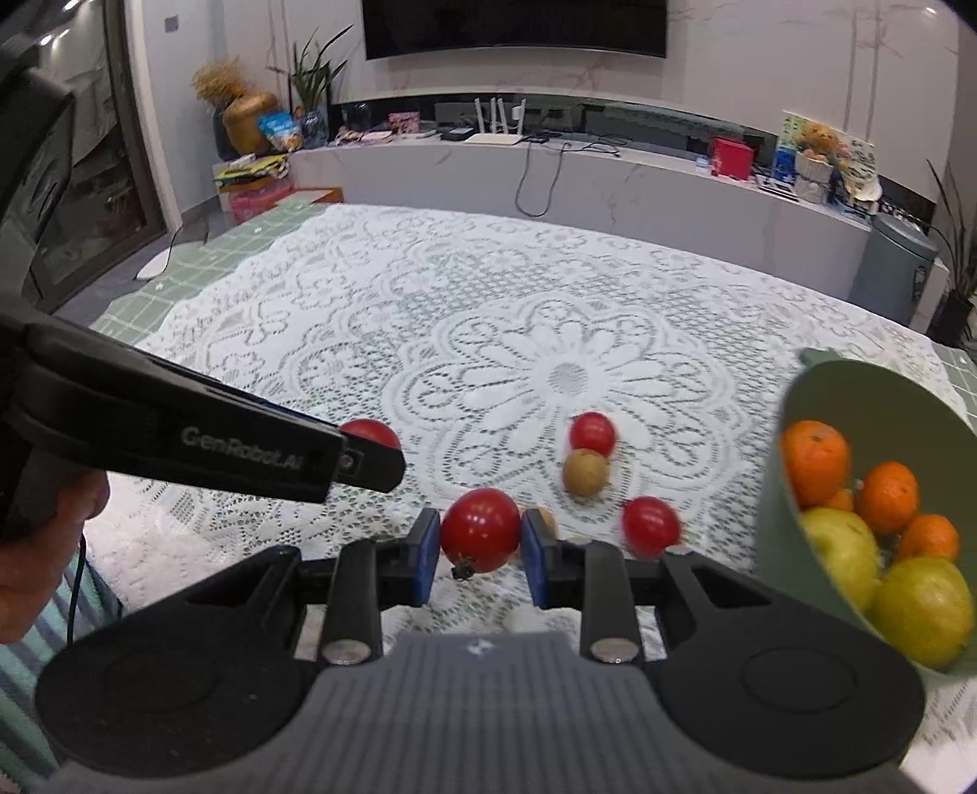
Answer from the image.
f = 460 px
Looking at the red tomato at 480,528, would the small round brown fruit at 585,469 have to come closer to the camera or go farther from it to end up there?
Closer.

Does the small round brown fruit at 585,469 exceed the width that fits between gripper fingers opened to 4 cm?
No.

